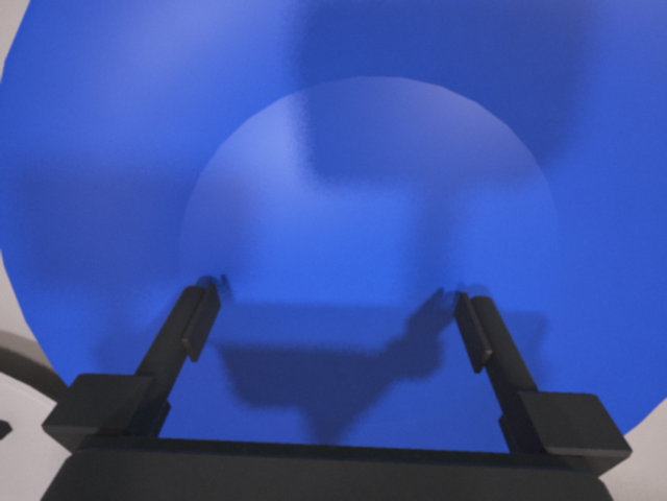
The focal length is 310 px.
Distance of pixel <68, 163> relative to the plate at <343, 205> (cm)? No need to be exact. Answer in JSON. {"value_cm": 9}
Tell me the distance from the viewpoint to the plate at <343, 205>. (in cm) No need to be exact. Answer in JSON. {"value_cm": 12}
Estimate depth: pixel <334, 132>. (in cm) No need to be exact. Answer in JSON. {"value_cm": 11}
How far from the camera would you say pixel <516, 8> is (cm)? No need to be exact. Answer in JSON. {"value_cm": 9}
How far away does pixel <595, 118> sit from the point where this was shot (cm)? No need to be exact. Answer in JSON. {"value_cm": 10}
